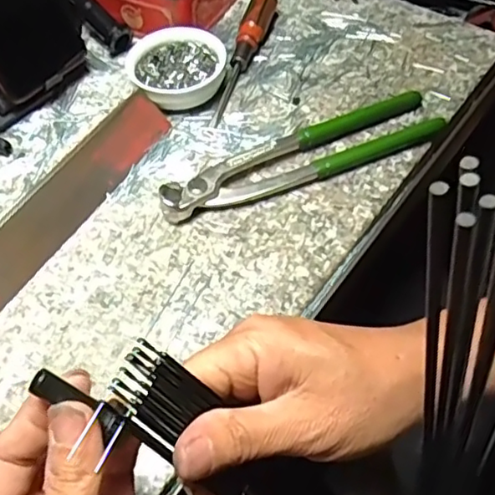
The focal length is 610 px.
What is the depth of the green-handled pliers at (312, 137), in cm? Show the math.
Edge pixels: (164, 217), (442, 117)
Physical span across the line of sight ≈ 19.6 cm
Span in pixels = sqrt((442 - 164)^2 + (217 - 117)^2) = 295 px
Distance = focal length * physical span / span in pixels = 610 * 19.6 / 295 = 40.5 cm
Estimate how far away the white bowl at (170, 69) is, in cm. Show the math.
Edge pixels: (124, 65), (225, 65)
Physical span across the line of sight ≈ 7.6 cm
Span in pixels = 225 - 124 = 101 px
Distance = focal length * physical span / span in pixels = 610 * 7.6 / 101 = 45.9 cm
